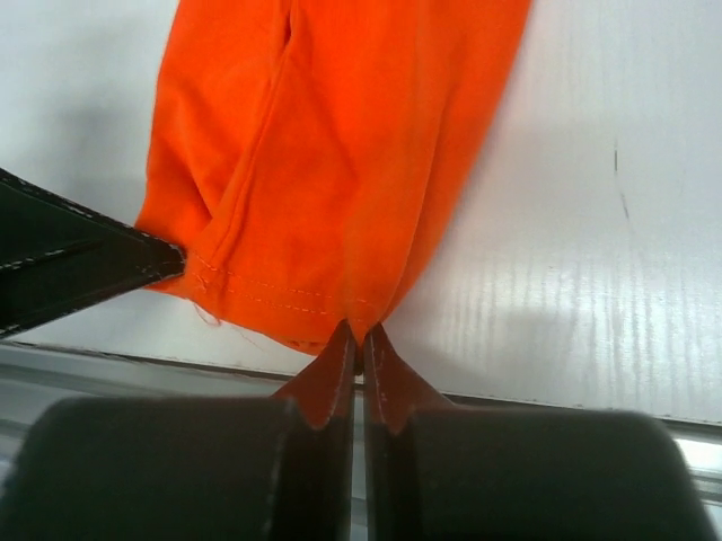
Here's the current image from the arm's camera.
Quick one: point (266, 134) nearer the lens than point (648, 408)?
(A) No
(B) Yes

(A)

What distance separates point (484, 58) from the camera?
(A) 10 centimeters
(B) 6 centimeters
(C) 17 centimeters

(C)

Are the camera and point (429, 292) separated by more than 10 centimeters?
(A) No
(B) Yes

(B)

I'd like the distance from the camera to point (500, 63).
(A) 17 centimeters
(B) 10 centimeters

(A)

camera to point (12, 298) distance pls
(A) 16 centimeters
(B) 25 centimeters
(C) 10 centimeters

(A)

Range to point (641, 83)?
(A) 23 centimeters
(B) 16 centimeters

(B)

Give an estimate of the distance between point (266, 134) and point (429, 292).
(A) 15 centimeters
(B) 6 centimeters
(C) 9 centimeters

(C)

